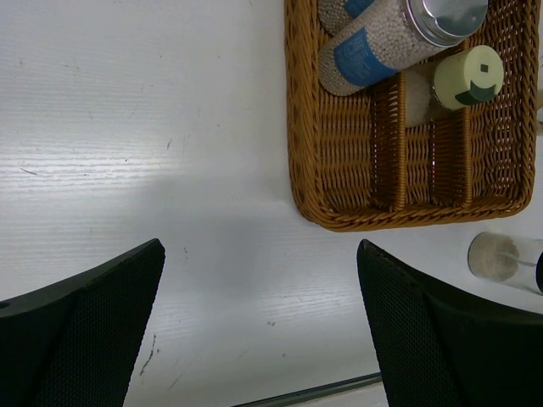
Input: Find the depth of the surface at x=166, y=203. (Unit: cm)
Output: 31.2 centimeters
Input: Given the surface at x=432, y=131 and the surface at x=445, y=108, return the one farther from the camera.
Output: The surface at x=432, y=131
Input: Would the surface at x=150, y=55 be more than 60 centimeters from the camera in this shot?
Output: No
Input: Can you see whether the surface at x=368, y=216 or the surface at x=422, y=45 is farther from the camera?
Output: The surface at x=368, y=216
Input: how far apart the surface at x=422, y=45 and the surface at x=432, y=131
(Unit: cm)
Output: 18.7 centimeters
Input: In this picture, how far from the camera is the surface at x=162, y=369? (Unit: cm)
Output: 32.0 centimeters
